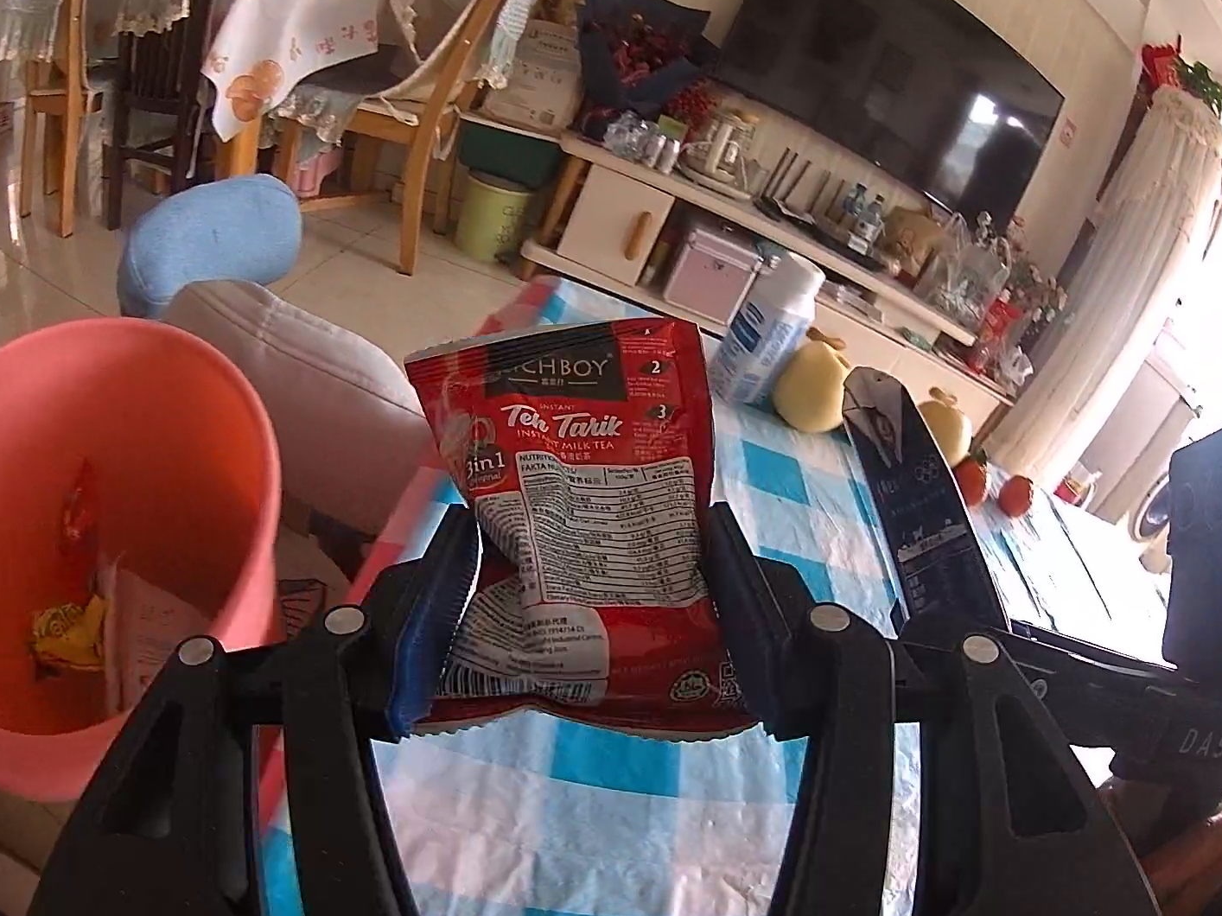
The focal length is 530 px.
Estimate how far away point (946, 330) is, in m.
1.473
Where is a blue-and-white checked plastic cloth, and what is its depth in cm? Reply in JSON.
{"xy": [531, 823], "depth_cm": 14.5}
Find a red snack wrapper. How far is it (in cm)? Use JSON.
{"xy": [574, 436], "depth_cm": 11.9}
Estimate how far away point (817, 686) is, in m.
0.066
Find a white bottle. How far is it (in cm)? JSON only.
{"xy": [771, 323], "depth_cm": 41.6}
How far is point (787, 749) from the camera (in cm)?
20.0
